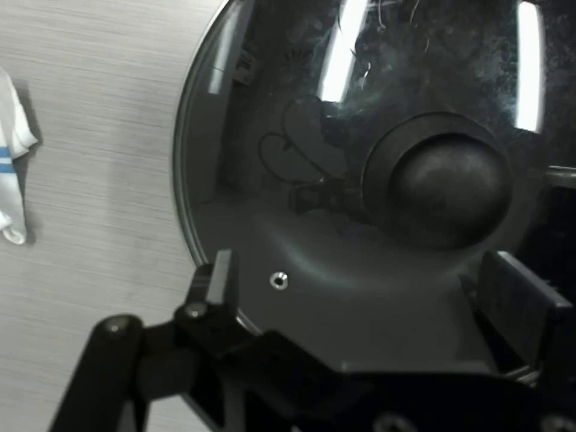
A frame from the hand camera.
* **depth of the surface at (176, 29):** 32.3 centimetres
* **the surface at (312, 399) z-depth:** 8.1 centimetres
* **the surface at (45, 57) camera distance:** 33.2 centimetres
